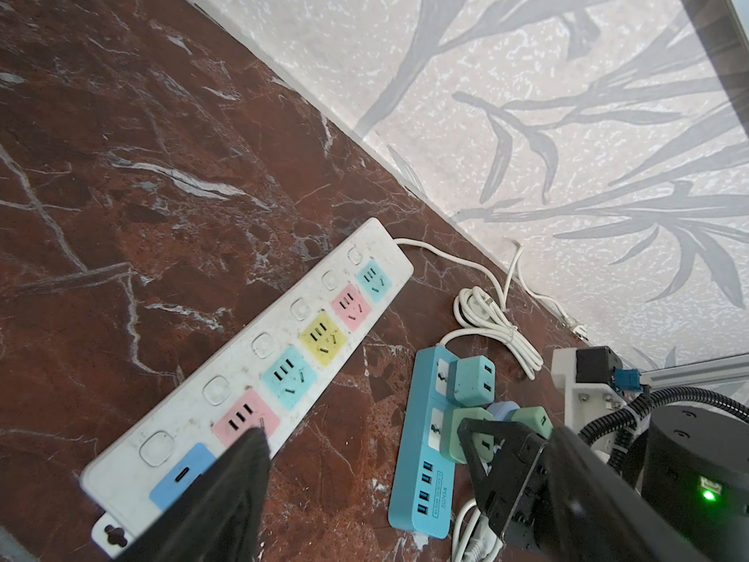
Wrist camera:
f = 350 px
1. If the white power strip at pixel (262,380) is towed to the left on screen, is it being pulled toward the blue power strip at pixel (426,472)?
No.
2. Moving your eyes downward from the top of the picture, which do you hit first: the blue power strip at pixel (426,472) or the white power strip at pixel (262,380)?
The white power strip.
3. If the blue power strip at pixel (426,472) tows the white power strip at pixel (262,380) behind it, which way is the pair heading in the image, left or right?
Right.
